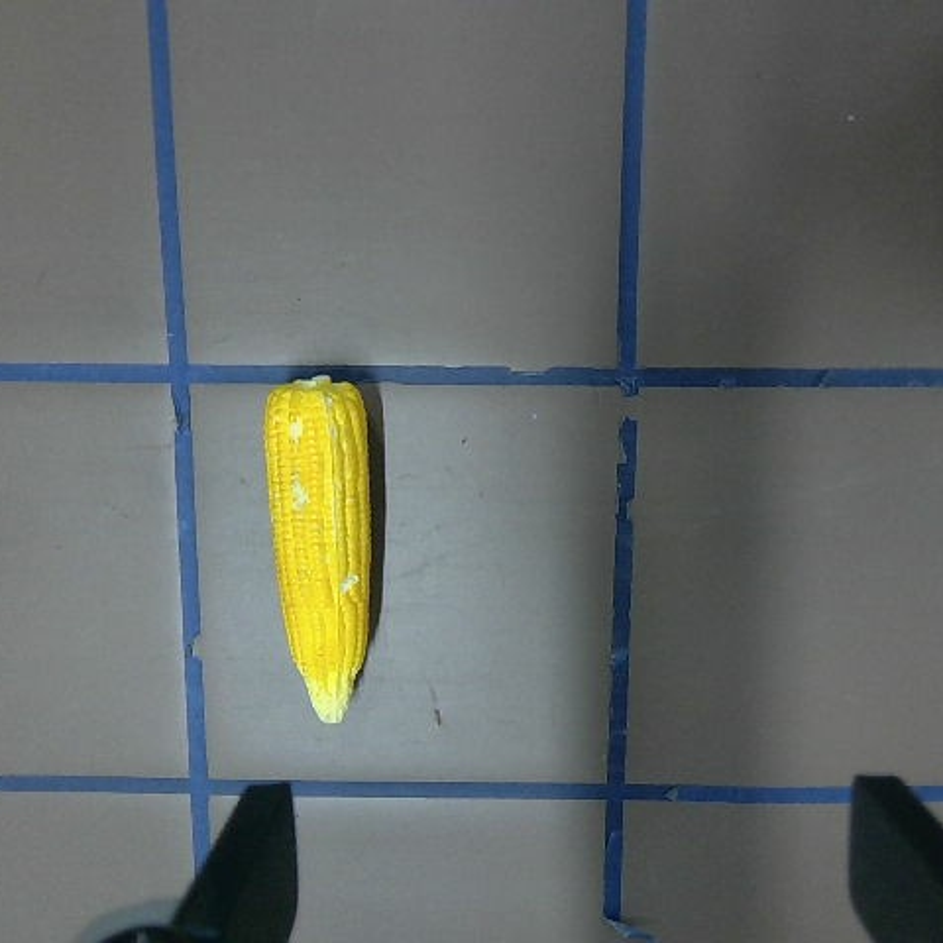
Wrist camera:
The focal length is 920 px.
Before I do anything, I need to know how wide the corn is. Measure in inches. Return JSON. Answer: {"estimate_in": 1.7}
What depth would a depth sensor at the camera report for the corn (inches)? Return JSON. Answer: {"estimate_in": 15.6}
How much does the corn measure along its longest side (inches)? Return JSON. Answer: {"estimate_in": 6.3}
